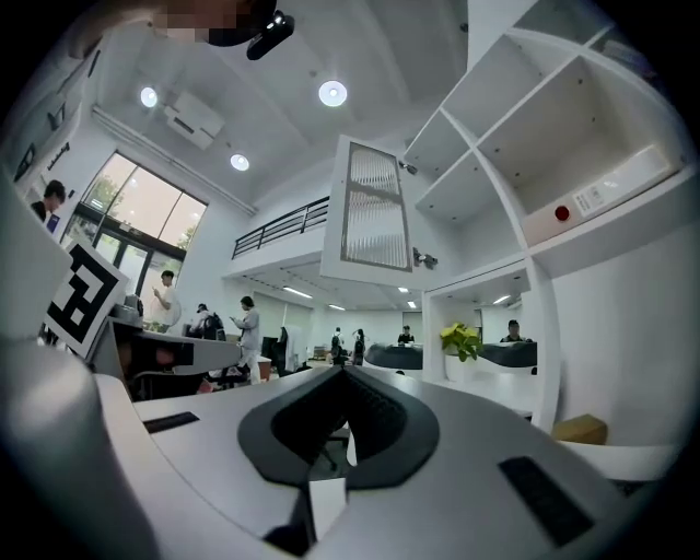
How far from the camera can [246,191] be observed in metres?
4.228

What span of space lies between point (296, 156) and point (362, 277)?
15.617ft

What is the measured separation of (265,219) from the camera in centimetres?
381.3

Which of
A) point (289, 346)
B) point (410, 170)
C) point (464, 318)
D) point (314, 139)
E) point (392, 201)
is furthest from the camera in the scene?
point (314, 139)

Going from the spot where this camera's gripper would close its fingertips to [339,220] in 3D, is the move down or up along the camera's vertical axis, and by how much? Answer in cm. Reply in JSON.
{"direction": "up", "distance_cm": 22.8}

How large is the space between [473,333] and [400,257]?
279 millimetres

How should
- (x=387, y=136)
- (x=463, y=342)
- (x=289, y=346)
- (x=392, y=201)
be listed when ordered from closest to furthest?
(x=463, y=342)
(x=392, y=201)
(x=289, y=346)
(x=387, y=136)

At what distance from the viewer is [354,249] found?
0.417 metres

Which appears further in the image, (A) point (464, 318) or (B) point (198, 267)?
(B) point (198, 267)

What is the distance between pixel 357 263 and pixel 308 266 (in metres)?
3.227

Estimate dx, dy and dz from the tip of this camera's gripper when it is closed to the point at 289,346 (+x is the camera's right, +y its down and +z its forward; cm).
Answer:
(-48.4, 47.5, 123.8)

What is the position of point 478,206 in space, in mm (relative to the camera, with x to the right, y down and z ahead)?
(478, -286, 471)

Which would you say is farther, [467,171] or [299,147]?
[299,147]

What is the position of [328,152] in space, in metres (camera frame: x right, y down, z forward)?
(-0.411, -3.110, 3.264)

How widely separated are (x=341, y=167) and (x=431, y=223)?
0.372m

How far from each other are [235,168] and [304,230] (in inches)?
134.40

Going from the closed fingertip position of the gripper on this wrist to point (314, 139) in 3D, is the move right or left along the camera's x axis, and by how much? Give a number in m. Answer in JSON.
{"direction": "left", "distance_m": 0.759}

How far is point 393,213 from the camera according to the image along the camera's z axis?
1.622ft

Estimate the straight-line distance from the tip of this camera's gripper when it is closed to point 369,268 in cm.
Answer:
32.7

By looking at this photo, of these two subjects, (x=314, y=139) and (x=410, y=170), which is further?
(x=314, y=139)

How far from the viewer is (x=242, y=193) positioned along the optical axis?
4105mm

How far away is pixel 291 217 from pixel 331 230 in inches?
139.51

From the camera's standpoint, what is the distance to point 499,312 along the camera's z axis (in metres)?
4.431

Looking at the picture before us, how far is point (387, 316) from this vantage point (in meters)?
5.896

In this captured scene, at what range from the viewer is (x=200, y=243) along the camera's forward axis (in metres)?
3.360

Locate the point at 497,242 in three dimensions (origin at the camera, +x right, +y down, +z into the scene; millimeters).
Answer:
(503, -143, 430)

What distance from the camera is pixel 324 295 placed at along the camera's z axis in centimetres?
543.5
